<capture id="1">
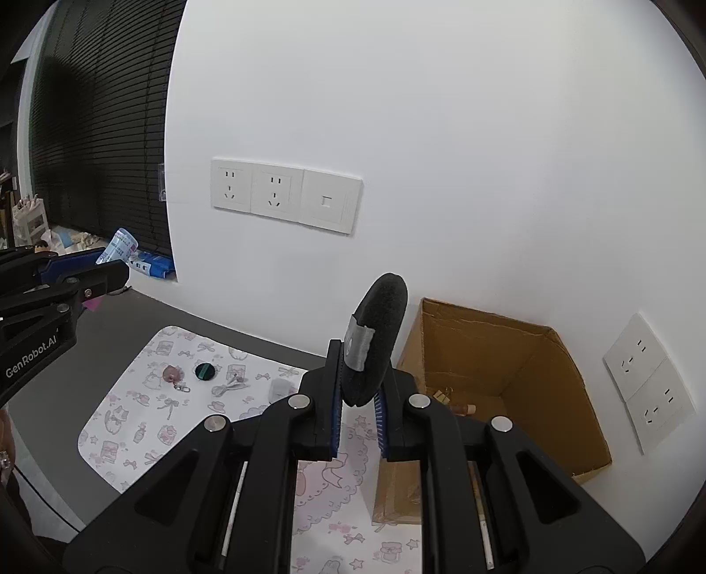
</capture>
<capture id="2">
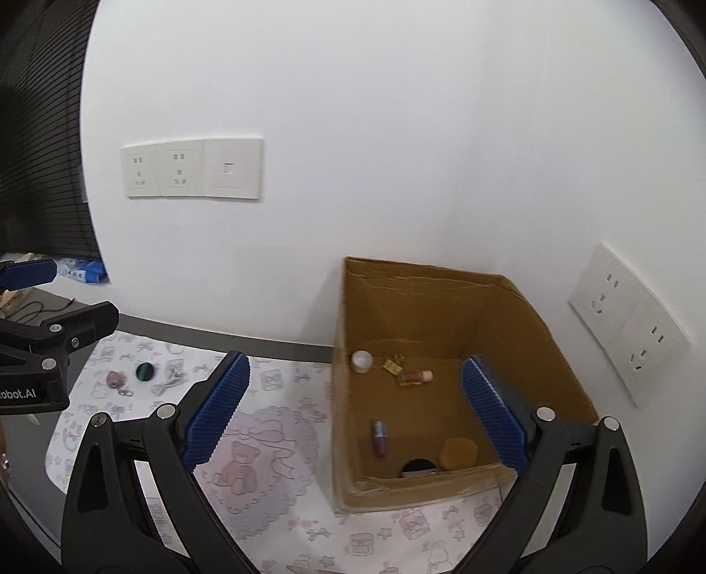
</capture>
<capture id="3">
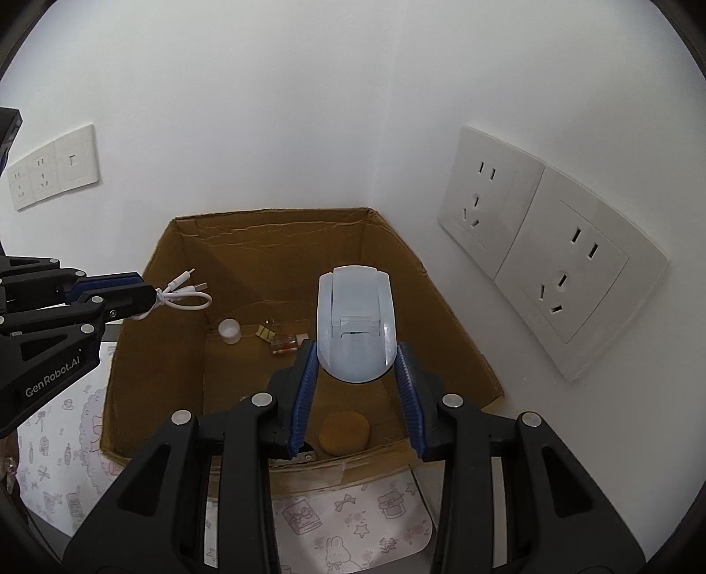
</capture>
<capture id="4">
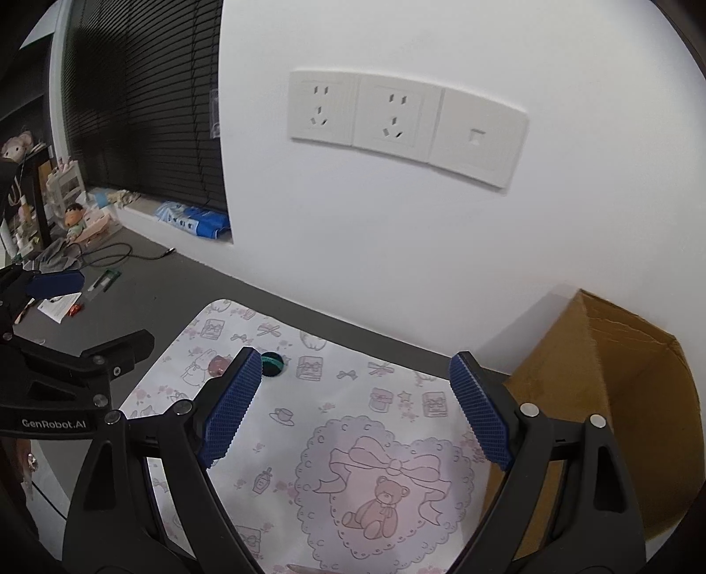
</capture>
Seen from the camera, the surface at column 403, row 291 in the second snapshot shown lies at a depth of 16.6 in.
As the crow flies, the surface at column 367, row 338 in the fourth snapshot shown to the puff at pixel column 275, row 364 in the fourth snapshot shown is 6.2 in.
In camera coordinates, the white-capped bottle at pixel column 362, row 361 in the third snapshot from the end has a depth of 18.0 in.
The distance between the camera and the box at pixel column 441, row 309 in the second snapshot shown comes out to 17.6 in.
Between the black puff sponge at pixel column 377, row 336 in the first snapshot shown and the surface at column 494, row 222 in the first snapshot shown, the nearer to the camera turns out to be the black puff sponge at pixel column 377, row 336 in the first snapshot shown.
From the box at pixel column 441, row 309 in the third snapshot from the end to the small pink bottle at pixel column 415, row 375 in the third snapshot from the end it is 4.9 in.
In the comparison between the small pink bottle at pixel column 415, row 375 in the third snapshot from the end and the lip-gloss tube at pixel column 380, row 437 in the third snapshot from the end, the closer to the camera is the lip-gloss tube.
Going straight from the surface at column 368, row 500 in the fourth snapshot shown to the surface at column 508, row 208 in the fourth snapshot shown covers 14.7 in.
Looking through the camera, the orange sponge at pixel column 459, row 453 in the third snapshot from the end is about 13.1 in away.
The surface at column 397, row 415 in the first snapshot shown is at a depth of 2.8 in.
